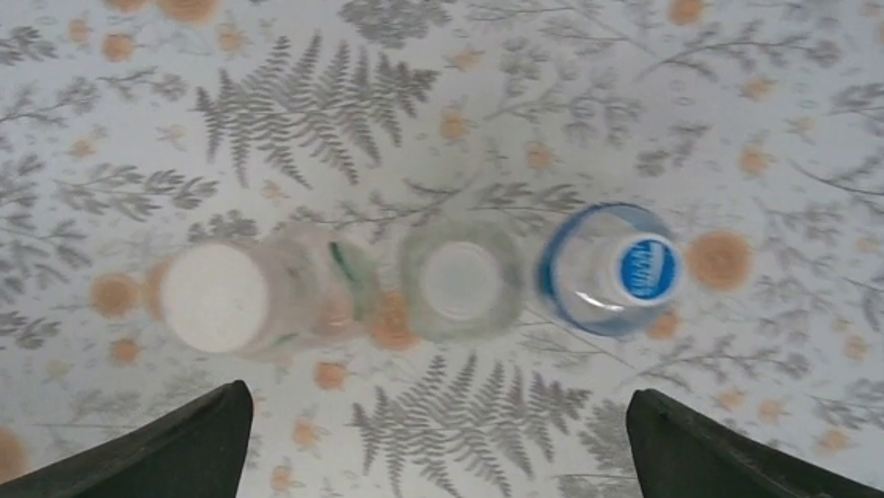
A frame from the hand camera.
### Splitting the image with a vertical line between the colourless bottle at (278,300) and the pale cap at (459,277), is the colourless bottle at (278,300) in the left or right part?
Left.

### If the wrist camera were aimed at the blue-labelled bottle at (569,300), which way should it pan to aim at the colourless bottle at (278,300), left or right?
Left.

